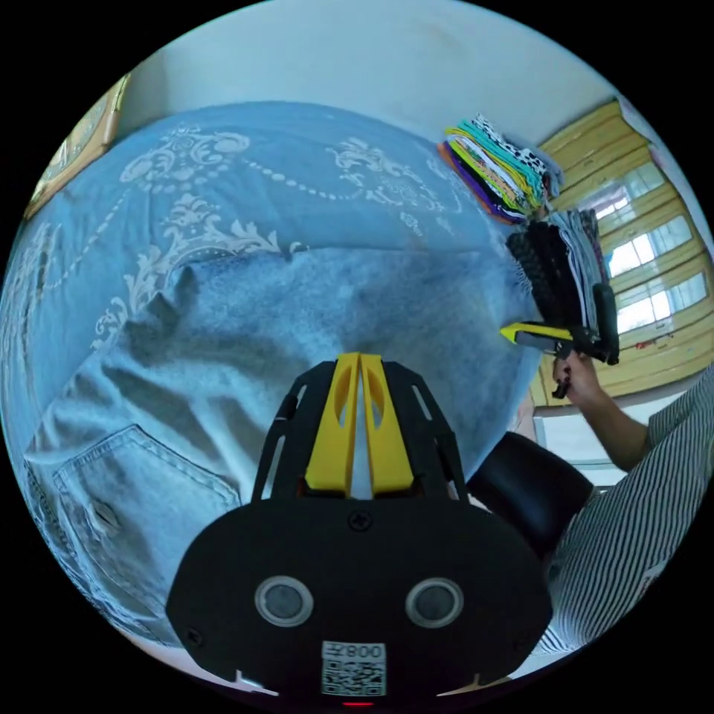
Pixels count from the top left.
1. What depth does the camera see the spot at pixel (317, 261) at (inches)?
approximately 10.4 inches
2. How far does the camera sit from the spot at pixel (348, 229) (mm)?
approximately 314 millimeters
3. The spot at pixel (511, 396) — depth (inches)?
approximately 14.3 inches
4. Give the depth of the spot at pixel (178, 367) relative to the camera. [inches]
approximately 6.7 inches
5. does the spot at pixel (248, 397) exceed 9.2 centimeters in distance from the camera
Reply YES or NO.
YES
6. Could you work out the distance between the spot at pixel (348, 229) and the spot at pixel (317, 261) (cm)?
approximately 10.9 centimeters
